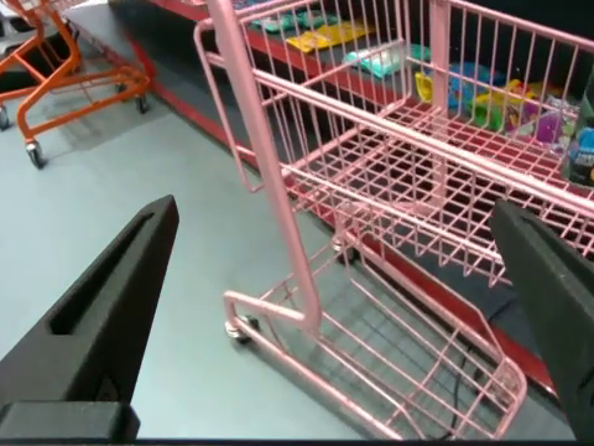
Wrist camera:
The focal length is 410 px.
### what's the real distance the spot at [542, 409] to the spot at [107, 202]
140.2 centimetres.

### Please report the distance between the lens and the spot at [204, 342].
100.6 centimetres.

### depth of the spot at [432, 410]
83.8 centimetres.

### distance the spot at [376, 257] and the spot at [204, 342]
49.3 centimetres.

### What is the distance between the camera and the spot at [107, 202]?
141.5 centimetres.

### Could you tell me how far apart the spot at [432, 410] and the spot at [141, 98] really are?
173.1 centimetres.

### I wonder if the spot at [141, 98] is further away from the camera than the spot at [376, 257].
Yes.

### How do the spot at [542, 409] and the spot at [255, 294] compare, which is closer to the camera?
The spot at [542, 409].

